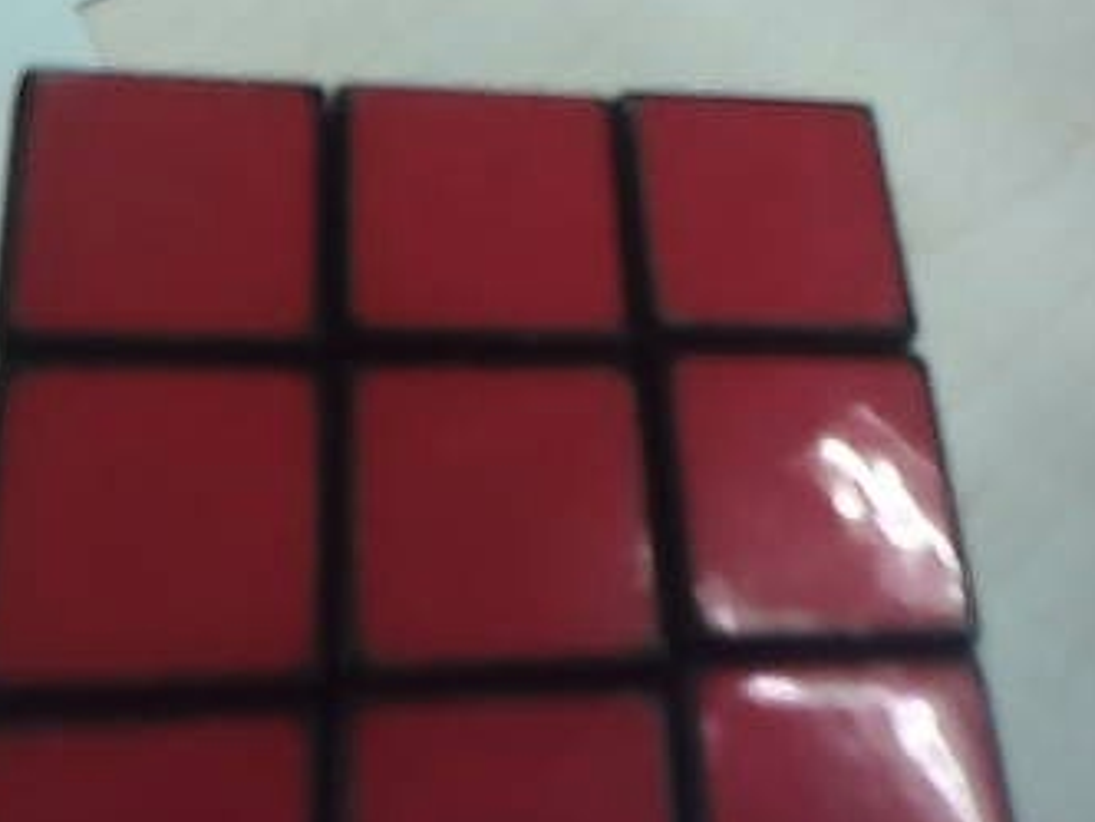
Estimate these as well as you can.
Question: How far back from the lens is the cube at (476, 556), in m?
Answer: 0.084 m

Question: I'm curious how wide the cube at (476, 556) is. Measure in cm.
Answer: 1.7 cm

